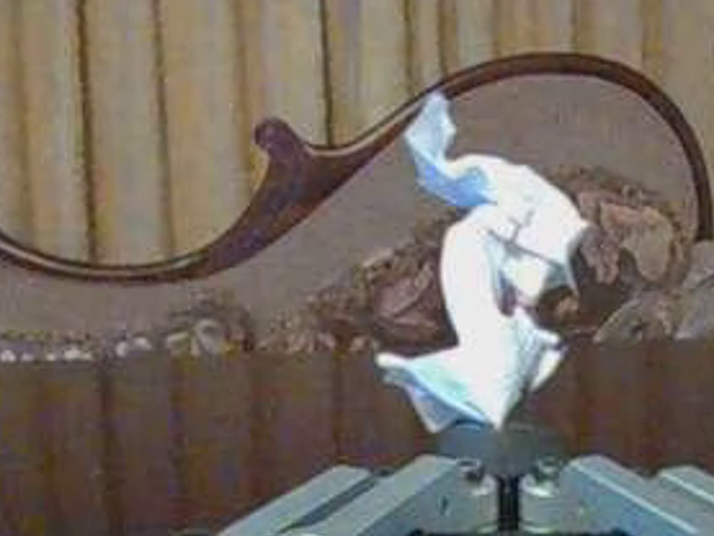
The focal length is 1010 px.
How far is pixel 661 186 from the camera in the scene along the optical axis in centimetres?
180.2

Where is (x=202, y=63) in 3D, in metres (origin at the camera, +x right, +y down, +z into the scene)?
(-0.355, -0.478, 2.356)

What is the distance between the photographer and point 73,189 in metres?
2.398

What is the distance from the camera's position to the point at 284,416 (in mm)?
550

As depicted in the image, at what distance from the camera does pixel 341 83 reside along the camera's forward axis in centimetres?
235.6

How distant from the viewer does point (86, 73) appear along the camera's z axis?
93.32 inches

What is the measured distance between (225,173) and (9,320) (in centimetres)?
75.5

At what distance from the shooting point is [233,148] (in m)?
2.386

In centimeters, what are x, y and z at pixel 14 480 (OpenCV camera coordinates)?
(-15.7, 9.7, 48.4)

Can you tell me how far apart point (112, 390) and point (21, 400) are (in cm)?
5.1

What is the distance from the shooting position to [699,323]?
116.3 centimetres

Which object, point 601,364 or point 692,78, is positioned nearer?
point 601,364

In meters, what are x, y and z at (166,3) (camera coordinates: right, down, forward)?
(-0.437, -0.612, 2.341)

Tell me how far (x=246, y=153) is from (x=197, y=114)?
146 millimetres

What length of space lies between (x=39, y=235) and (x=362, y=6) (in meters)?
0.925

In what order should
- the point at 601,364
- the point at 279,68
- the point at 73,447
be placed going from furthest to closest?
the point at 279,68, the point at 601,364, the point at 73,447

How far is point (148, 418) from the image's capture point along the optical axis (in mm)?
563

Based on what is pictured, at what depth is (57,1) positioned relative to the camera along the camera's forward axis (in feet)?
7.669

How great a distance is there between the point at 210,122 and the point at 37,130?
15.67 inches

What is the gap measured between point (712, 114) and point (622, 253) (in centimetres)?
95.9

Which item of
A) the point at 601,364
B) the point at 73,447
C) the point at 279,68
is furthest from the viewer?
the point at 279,68

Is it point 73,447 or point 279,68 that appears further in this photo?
point 279,68
